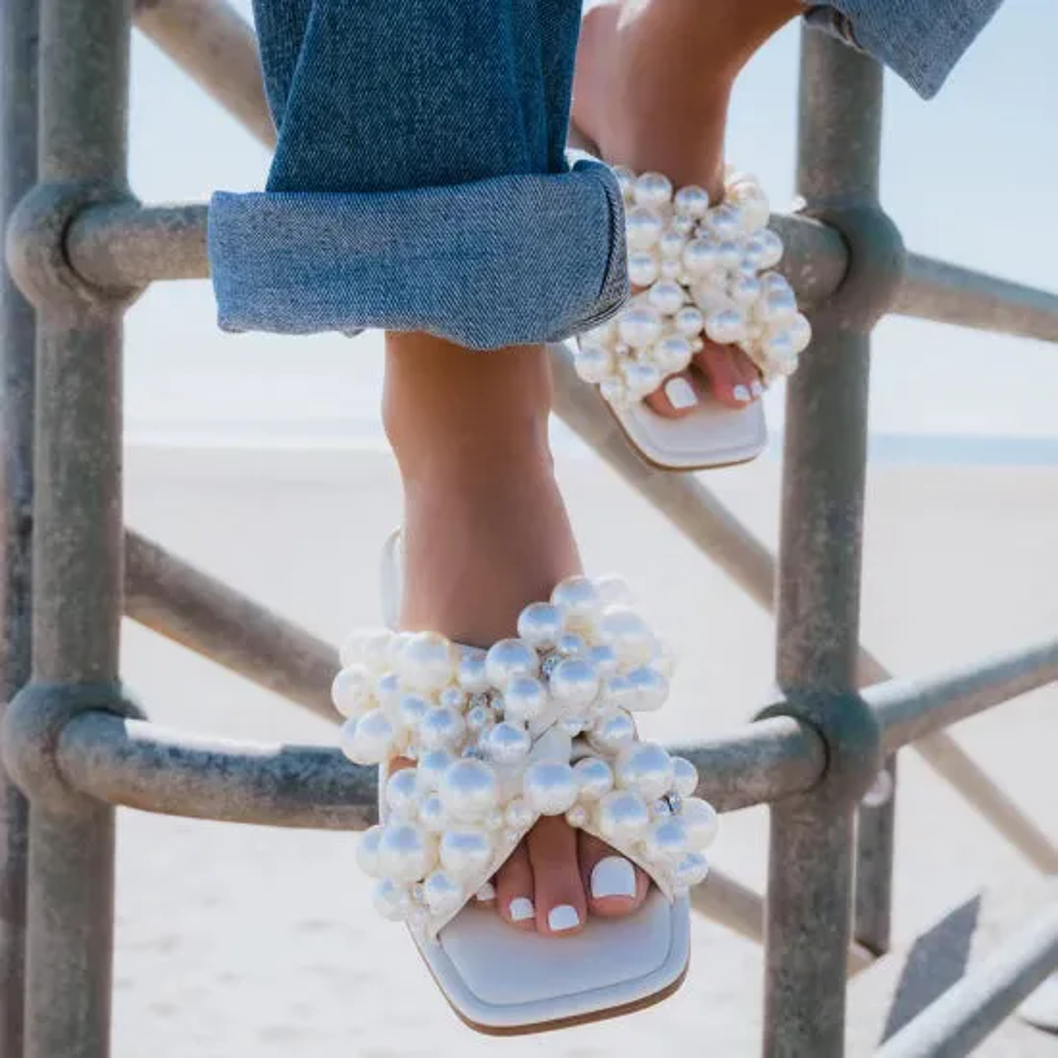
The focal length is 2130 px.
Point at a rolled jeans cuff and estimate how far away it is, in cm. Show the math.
Position in the image: (426, 260)
Opposite edges: (214, 264), (622, 252)
Size in the image = √((622 - 214)² + (264 - 252)²) = 408 px
Real size ≈ 13.6 cm
Distance = focal length · real size / size in the image = 2130 · 13.6 / 408 = 71.0 cm
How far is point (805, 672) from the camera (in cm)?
99.1
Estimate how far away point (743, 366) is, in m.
0.951
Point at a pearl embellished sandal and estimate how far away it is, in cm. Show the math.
Position in the image: (514, 780)
Opposite edges: (395, 537), (579, 1022)
Size in the image = √((579 - 395)² + (1022 - 537)²) = 519 px
Real size ≈ 18.7 cm
Distance = focal length · real size / size in the image = 2130 · 18.7 / 519 = 76.7 cm
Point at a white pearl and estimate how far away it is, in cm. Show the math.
Position in the image: (468, 789)
Opposite edges: (453, 816), (485, 764)
Size in the image = √((485 - 453)² + (816 - 764)²) = 61 px
Real size ≈ 2.2 cm
Distance = focal length · real size / size in the image = 2130 · 2.2 / 61 = 76.8 cm
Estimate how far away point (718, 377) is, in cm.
94.1
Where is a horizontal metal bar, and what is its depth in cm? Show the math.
Position in the image: (333, 781)
Opposite edges: (62, 770), (818, 770)
Size in the image = 818 - 62 = 756 px
Real size ≈ 31.4 cm
Distance = focal length · real size / size in the image = 2130 · 31.4 / 756 = 88.5 cm
